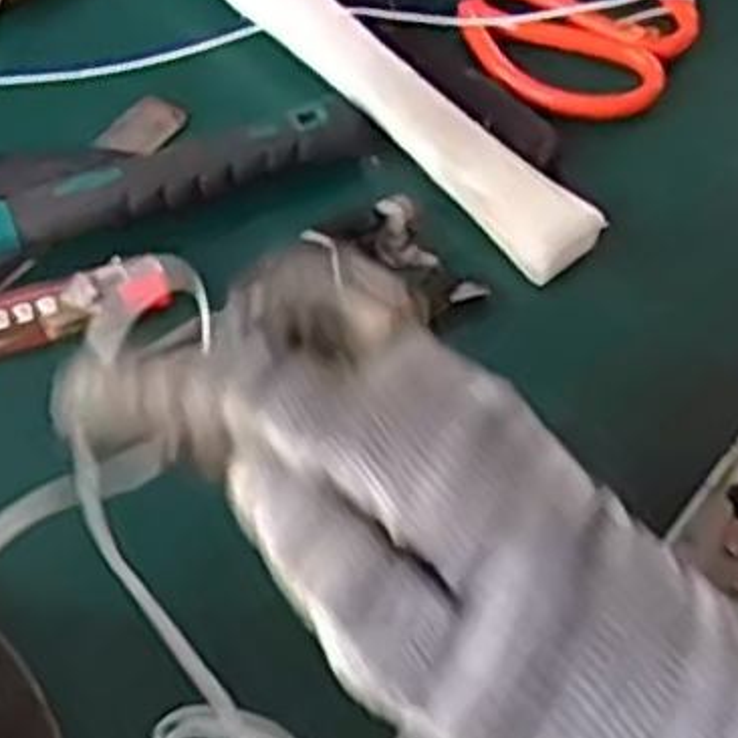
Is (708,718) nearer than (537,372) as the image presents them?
Yes

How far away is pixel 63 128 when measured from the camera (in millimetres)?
511

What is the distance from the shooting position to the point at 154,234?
49.5cm

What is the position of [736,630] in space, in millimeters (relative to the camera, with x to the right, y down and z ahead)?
(72, 51, 250)

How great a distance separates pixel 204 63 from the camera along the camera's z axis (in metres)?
0.531

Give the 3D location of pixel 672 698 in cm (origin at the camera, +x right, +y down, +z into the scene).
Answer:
(5.4, 5.9, 23.0)

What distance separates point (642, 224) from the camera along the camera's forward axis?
1.665 feet

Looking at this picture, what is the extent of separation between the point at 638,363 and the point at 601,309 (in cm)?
2.6

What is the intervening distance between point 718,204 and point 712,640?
0.987 ft

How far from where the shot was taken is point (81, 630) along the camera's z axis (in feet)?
1.317

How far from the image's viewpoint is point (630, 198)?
50.7cm

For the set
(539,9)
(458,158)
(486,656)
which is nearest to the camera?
(486,656)

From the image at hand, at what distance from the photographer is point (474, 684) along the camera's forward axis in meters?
0.231

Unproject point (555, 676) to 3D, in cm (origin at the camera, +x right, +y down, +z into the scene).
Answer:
(3.3, 5.5, 23.0)

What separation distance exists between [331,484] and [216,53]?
0.336m

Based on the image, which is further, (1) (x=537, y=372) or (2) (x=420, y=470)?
(1) (x=537, y=372)

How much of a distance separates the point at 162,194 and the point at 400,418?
0.865 ft

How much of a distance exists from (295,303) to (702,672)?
0.109 m

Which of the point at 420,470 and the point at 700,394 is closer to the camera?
the point at 420,470

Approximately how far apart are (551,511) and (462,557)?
0.019m

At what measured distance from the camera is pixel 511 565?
229mm

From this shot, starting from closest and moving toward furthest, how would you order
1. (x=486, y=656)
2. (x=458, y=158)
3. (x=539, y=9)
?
1. (x=486, y=656)
2. (x=458, y=158)
3. (x=539, y=9)

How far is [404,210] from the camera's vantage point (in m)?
0.485
